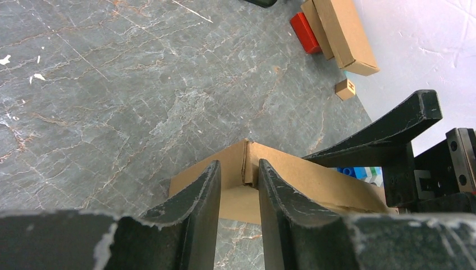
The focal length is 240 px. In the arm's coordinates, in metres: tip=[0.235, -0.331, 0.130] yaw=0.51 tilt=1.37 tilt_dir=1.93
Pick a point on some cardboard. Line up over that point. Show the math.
Cardboard: at (342, 26)
Going straight down, the gripper lands at: (238, 166)
Offset right in the image ≈ 0.267 m
Offset up in the image ≈ 0.333 m
Image right, in the arm's axes = (cos(yaw), sin(yaw)) = (cos(0.51), sin(0.51)) = (0.873, 0.488)
Image up, in the arm's axes = (-sin(yaw), cos(yaw)) = (-0.488, 0.873)
Move = offset right × image right + offset up × image up = 0.267 × (0.873, 0.488) + 0.333 × (-0.488, 0.873) = (0.071, 0.421) m
Target = tip + move = (0.235, -0.331) + (0.071, 0.421) = (0.306, 0.090) m
Distance to move = √(0.071² + 0.421²) = 0.427 m
Lined up already (within 0.02 m)? 0.427 ≥ 0.02, so no
